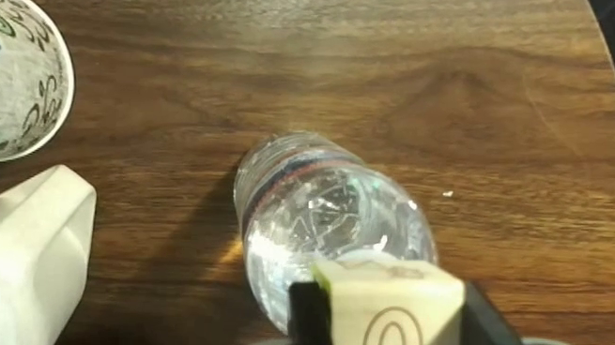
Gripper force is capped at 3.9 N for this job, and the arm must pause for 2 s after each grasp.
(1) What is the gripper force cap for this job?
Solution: The gripper force is capped at 3.9 N.
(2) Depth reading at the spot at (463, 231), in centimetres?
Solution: About 40 centimeters from the camera.
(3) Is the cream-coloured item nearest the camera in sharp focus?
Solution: No, it looks soft and blurry.
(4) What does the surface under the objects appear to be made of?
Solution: It appears to be made of wood, or something with a wood-grain finish.
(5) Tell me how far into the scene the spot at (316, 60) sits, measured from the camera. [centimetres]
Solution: It's about 37 centimeters away.
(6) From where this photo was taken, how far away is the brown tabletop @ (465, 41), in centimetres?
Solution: 38 centimeters.
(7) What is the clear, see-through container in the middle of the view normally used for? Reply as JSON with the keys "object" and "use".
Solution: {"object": "bottle", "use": "holding drinks such as water"}
